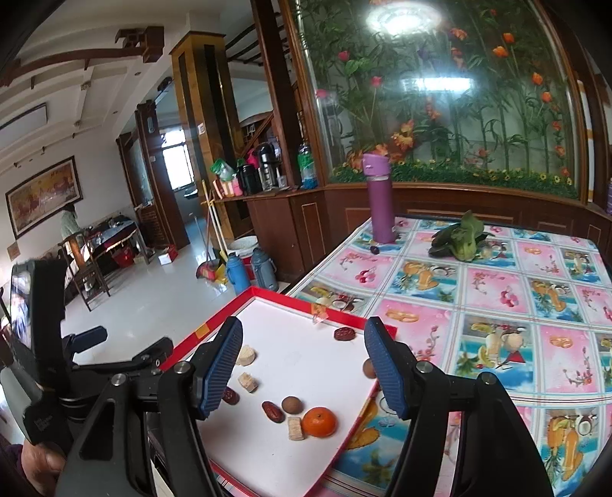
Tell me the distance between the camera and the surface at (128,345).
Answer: 1.43 meters.
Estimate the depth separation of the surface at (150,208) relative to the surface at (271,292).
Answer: 2.91 meters.
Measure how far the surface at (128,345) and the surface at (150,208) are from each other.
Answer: 2.68 meters.
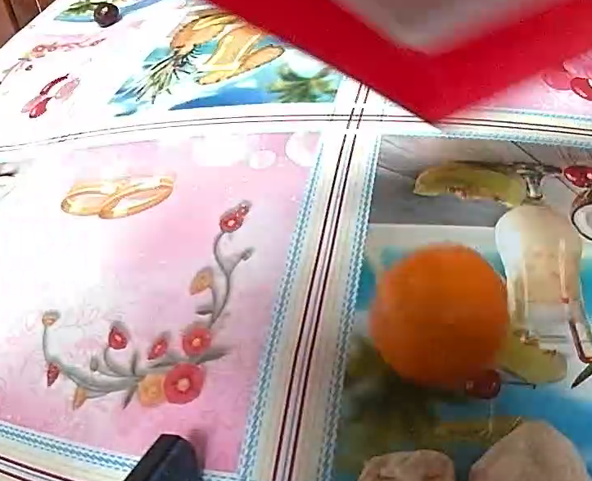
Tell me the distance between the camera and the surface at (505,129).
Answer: 0.18 meters.
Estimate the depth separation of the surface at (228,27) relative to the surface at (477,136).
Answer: 0.11 meters.
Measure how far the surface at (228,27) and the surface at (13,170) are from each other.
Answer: 0.14 meters.
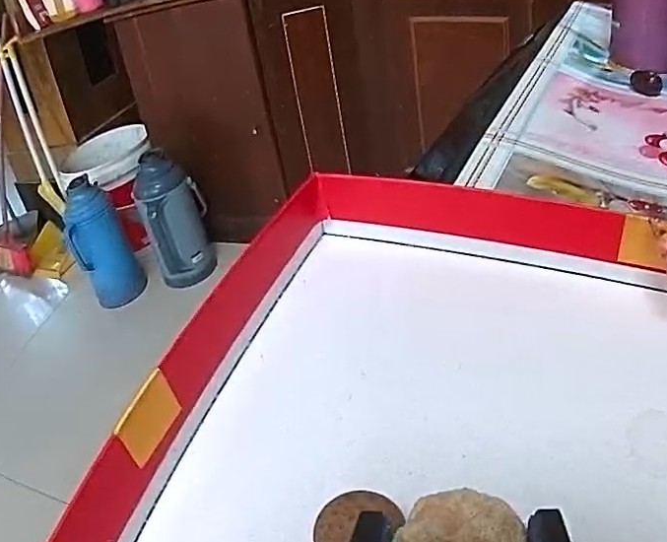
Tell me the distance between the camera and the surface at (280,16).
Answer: 1.31 meters.
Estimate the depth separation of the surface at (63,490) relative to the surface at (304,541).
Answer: 0.99 meters.
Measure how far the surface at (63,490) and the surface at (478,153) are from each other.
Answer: 1.17 meters.
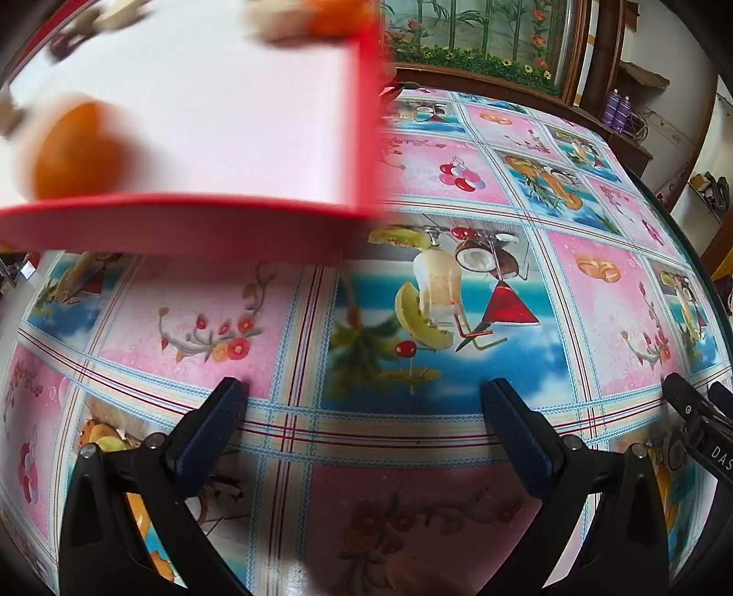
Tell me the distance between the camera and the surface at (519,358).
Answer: 0.12 meters.
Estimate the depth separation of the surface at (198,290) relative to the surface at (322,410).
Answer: 0.04 meters.
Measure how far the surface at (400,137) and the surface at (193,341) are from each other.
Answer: 0.27 meters.
